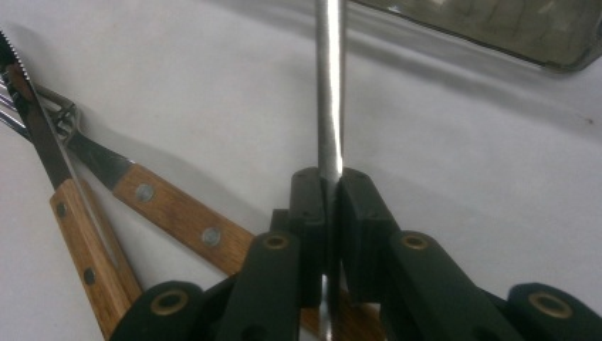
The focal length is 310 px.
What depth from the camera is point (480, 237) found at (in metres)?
0.107

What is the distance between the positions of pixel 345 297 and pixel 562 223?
83mm

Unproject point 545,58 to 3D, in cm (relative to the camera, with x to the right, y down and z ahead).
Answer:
(9.5, -4.3, 11.9)

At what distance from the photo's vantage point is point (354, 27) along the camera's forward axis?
0.453 ft

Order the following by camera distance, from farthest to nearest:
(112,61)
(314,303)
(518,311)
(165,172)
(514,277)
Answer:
1. (112,61)
2. (165,172)
3. (514,277)
4. (314,303)
5. (518,311)

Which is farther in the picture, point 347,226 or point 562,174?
point 562,174

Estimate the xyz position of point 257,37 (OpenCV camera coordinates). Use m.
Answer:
(-0.020, -0.061, 0.142)

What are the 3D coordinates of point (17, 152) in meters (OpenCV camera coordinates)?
(-0.125, -0.008, 0.136)

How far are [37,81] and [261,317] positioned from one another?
16.8 cm

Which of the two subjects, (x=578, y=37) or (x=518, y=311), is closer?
(x=518, y=311)

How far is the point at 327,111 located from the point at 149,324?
6.3cm

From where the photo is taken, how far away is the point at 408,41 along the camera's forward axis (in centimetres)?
13.3

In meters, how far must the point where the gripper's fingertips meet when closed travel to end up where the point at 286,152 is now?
0.023

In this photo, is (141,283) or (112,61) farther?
(112,61)

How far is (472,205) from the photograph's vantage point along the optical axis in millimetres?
111

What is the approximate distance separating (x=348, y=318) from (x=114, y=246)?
0.085 meters

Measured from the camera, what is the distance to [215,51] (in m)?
0.142

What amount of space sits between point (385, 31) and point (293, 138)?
0.209 feet

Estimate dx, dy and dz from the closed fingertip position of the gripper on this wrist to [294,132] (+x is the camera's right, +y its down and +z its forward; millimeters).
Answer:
(-11, -22, 13)

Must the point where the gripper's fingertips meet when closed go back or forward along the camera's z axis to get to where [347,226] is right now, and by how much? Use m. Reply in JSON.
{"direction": "back", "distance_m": 0.031}

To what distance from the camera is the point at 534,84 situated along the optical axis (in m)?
0.122

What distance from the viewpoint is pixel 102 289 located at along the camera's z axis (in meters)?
0.100

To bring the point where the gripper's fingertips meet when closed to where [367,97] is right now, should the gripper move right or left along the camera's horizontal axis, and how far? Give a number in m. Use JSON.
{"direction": "right", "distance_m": 0.019}

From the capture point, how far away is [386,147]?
12.0 centimetres

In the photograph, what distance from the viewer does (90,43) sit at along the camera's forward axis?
0.151 meters

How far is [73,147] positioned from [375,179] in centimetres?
11.8

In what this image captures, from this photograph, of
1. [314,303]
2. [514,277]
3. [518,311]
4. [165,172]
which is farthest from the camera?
[165,172]
